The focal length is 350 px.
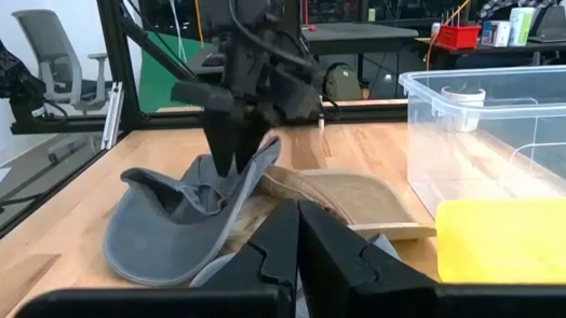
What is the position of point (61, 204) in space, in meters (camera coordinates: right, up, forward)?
(-0.310, -0.063, 0.472)

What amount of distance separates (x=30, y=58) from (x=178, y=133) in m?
2.83

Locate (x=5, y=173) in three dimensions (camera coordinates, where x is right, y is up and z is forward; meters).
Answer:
(-2.207, -0.113, 2.659)

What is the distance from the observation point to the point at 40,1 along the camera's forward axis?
2.75 m

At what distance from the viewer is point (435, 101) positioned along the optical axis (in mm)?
340

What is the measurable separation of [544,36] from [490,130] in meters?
3.38

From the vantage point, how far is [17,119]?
0.76m

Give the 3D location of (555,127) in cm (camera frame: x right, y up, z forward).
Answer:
(24.0, 2.8, 31.7)

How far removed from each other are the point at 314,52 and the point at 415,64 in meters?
2.34

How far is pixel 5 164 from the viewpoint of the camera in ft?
8.94

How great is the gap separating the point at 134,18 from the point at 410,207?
0.63 metres

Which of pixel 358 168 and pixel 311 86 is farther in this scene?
pixel 358 168

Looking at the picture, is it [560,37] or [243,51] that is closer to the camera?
[243,51]

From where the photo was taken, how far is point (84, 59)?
3.11 meters

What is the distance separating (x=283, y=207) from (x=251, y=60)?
0.28m

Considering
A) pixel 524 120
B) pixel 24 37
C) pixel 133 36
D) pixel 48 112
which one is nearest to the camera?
pixel 524 120

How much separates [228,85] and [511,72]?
0.37 m

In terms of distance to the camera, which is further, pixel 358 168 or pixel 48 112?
pixel 48 112

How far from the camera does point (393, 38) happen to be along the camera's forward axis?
3.907 feet

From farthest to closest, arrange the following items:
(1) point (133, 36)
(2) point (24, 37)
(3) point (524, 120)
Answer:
(2) point (24, 37) > (1) point (133, 36) > (3) point (524, 120)

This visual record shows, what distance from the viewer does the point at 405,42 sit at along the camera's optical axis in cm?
120.8

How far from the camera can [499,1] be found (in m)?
3.48

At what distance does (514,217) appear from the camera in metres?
0.32
